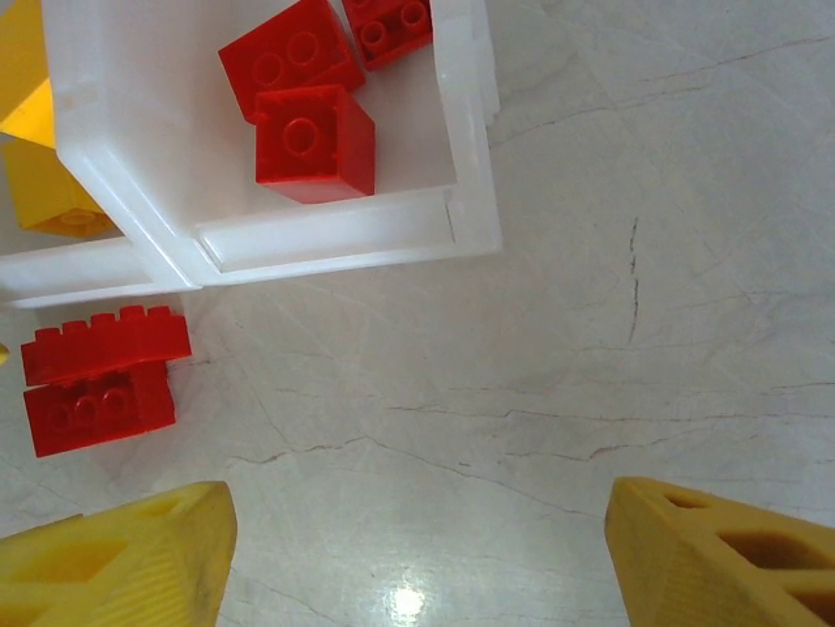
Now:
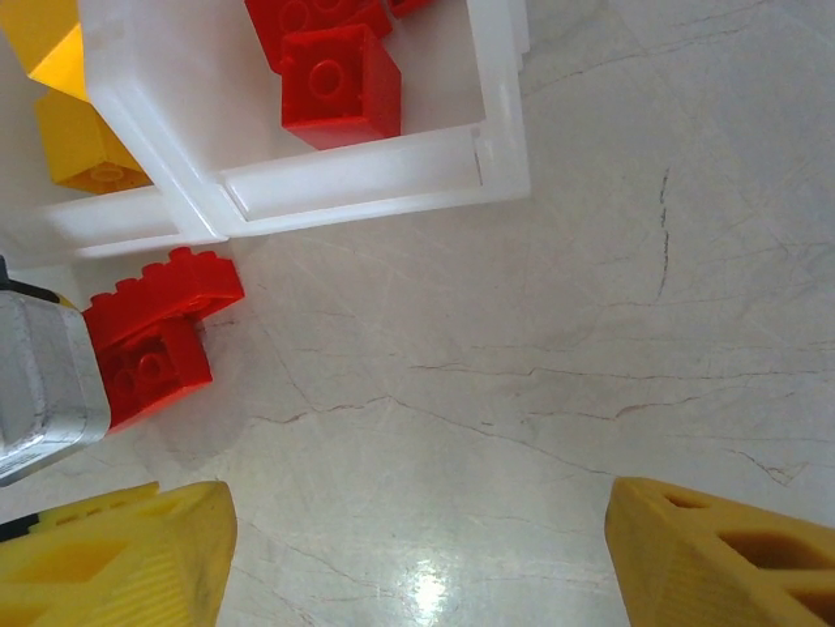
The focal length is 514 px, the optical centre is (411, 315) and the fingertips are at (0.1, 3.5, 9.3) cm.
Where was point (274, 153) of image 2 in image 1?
[249, 206]
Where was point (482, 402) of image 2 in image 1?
[459, 444]
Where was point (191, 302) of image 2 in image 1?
[165, 347]
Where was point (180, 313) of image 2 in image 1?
[154, 357]
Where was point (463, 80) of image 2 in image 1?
[436, 132]
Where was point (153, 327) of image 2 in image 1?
[122, 366]
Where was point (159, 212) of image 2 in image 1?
[132, 262]
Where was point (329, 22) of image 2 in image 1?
[303, 76]
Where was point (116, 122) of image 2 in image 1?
[87, 180]
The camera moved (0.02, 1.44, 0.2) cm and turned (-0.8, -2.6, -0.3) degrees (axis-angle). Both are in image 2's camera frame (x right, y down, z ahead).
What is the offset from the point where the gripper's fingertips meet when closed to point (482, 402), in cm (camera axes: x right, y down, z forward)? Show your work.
In image 1: (459, 444)
Lens distortion: small
Corrected for the turn = (459, 444) rotated by (0.8, 2.6, 0.3) degrees = (482, 437)
Parallax in y = 437 - 402 = 35 px
Pixels from centre = 437 - 315 = 122 px
Depth = (focal length · move down - pixels from centre · move ahead) / parallax = (514 · 1.44 - 122 · 0.2) / 35 = (740.16 - 24.4) / 35 = 715.76 / 35 = 20.5 cm
Right of the camera = (x - centre x) · depth / focal length = (482 - 411) · 20.5 / 514 = 2.8 cm
Down from the camera = (y - centre y) · depth / focal length = (402 - 315) · 20.5 / 514 = 3.5 cm
Offset = (right, down, depth) - fingertips = (2.8, 3.5, 20.5) - (0.1, 3.5, 9.3) = (2.7, 0.0, 11.2) cm
Would the fingertips close on that exact spot? no
